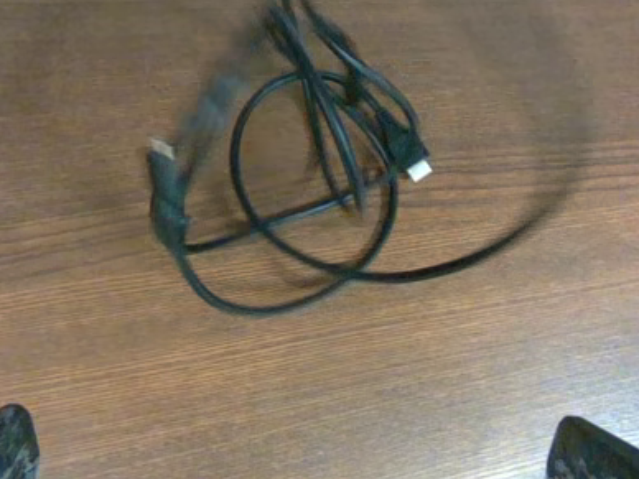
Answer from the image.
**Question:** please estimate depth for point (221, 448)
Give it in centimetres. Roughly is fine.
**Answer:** That's 30 centimetres.

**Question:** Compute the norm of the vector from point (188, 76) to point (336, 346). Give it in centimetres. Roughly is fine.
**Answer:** Around 19 centimetres.

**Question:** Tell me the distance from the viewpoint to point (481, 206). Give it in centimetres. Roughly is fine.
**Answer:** About 37 centimetres from the camera.

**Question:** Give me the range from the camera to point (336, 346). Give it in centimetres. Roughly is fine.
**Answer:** It's roughly 32 centimetres from the lens.

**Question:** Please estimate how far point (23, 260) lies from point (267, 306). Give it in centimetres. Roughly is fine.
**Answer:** I'd say 14 centimetres.

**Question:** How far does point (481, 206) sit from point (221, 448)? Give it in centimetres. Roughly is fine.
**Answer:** About 23 centimetres apart.

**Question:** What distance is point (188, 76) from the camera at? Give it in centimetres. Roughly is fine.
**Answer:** 34 centimetres, roughly.

